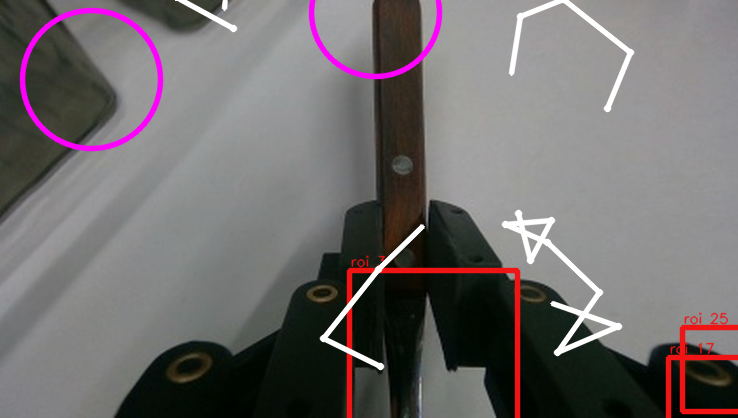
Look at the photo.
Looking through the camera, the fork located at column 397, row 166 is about 3.6 inches away.
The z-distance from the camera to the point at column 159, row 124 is 5.4 inches.
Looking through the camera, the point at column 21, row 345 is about 4.2 inches away.
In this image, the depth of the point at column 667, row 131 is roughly 6.2 inches.
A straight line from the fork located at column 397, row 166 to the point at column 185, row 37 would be 4.6 inches long.
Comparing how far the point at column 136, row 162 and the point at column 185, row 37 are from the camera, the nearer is the point at column 136, row 162.
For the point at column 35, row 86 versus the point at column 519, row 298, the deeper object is the point at column 35, row 86.
